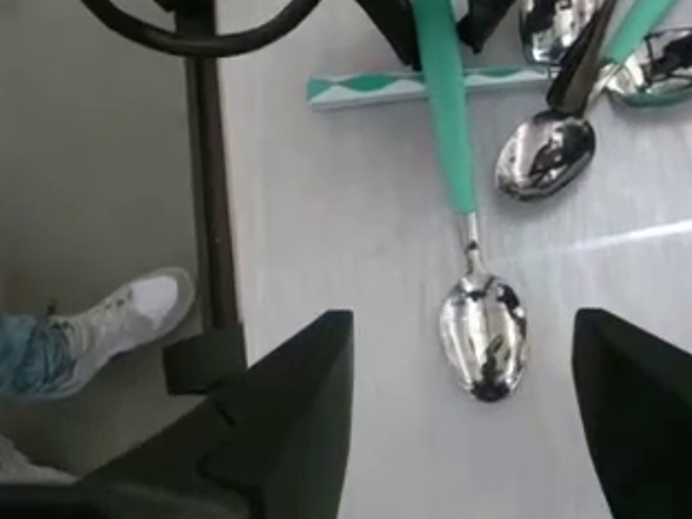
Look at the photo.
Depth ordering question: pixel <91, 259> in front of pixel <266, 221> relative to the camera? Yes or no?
no

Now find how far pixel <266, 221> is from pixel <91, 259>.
About 1.08 metres apart.

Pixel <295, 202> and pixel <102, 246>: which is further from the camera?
Pixel <102, 246>, by depth.

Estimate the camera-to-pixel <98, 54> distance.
The depth is 1.44 metres.

